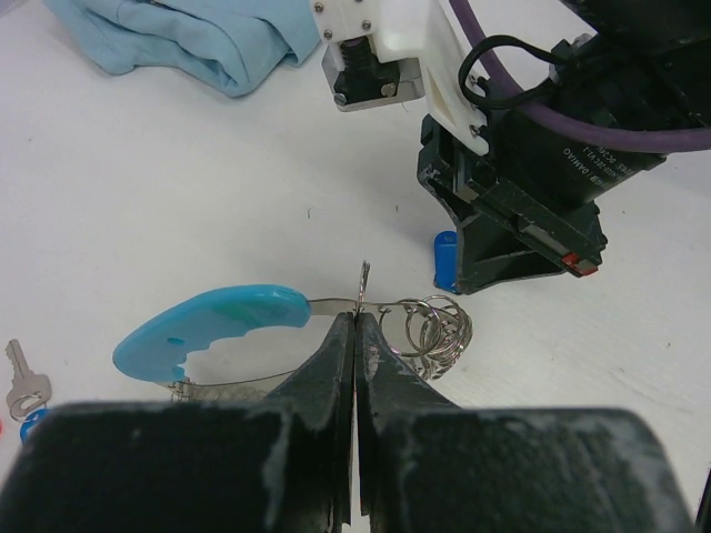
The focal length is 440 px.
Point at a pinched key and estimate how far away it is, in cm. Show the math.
Pixel: (30, 385)
Endpoints: (12, 380), (47, 379)
Span in the image = √((47 - 12)² + (380 - 379)²) = 35 px
Actual span ≈ 2.2 cm
Distance = focal length · actual span / span in the image = 440 · 2.2 / 35 = 27.7 cm
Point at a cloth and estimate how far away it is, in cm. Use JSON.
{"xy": [228, 43], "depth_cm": 34.3}
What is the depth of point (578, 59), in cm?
15.9
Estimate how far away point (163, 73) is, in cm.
39.2
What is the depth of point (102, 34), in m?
0.377
